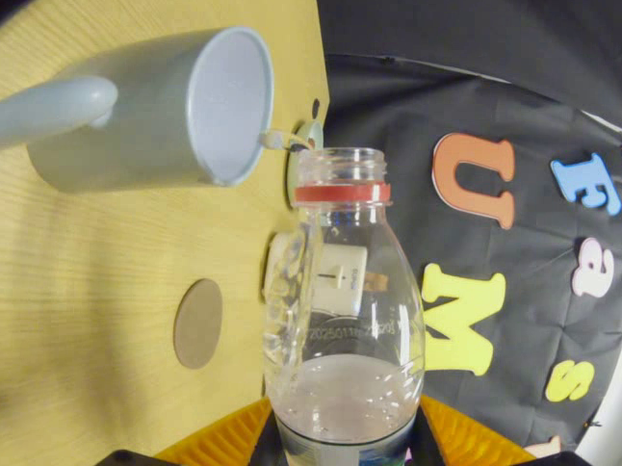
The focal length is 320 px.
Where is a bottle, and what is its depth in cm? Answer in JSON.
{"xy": [345, 332], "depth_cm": 9.6}
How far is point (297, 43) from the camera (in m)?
0.447
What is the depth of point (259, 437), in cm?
10.2
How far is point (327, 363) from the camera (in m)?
0.097
